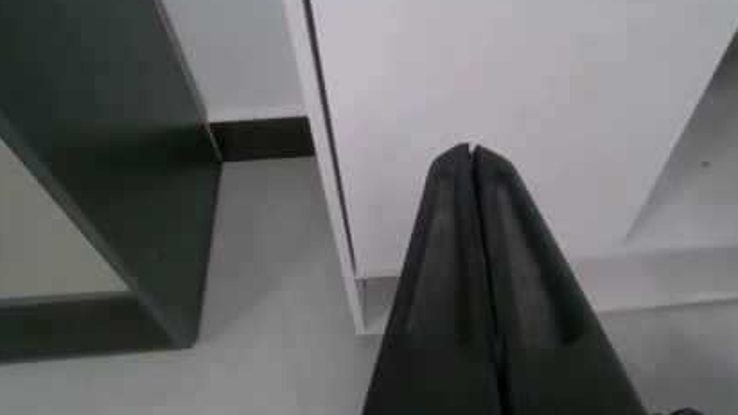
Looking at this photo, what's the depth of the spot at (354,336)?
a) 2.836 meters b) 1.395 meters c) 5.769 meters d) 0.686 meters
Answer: d
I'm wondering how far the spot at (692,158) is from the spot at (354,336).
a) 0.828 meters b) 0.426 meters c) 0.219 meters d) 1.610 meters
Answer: b
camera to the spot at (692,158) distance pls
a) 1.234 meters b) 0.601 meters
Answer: b
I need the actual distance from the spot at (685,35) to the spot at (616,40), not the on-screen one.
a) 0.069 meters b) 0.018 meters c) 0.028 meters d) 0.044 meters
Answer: d
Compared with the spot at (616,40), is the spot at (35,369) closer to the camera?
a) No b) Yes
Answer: a
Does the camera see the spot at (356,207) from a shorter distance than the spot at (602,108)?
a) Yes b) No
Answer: b
